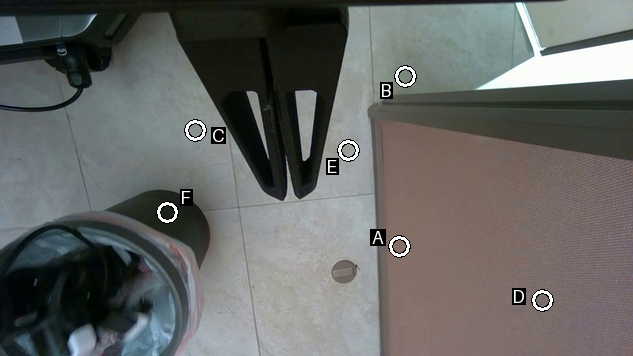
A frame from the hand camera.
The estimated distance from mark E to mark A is 229 millimeters.
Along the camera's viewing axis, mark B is 680 millimeters out.
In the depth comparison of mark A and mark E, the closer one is mark A.
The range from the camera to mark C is 660 millimeters.
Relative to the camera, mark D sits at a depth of 241 millimeters.
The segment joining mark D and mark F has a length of 551 millimeters.
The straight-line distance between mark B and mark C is 451 millimeters.
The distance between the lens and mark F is 576 millimeters.
